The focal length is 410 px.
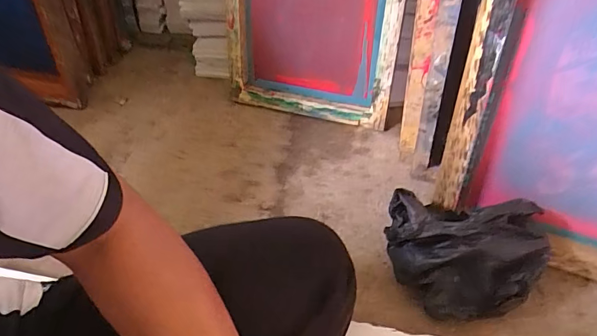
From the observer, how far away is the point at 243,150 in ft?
2.70

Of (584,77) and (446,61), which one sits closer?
(584,77)

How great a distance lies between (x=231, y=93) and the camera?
90.4cm

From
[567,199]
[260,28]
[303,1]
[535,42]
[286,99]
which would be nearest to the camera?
[535,42]

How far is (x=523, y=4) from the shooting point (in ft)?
1.38

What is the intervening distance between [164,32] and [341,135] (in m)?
0.62

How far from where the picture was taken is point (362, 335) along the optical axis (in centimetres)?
53.8

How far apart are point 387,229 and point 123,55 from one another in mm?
867

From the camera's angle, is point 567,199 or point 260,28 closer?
point 567,199

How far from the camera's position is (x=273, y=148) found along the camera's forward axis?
2.706ft

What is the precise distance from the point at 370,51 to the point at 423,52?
0.16 meters

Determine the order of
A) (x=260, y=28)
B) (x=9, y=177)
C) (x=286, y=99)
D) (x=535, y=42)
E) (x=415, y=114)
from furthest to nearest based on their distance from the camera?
(x=260, y=28), (x=286, y=99), (x=415, y=114), (x=535, y=42), (x=9, y=177)

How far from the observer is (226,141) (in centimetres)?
83.6

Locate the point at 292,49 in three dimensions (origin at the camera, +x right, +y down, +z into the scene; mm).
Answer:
(-18, -353, 1211)

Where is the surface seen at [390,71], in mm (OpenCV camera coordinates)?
(171, -178, 751)

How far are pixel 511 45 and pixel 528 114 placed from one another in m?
0.10

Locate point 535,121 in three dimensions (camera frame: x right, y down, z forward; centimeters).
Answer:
(29.9, -5.8, 51.3)

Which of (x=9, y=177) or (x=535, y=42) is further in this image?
(x=535, y=42)

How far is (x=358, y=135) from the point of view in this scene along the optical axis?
0.82 m

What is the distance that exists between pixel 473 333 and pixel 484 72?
0.34m

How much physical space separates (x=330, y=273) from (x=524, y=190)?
1.020 ft

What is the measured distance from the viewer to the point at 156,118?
35.43 inches

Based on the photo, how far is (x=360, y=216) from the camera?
0.70 metres
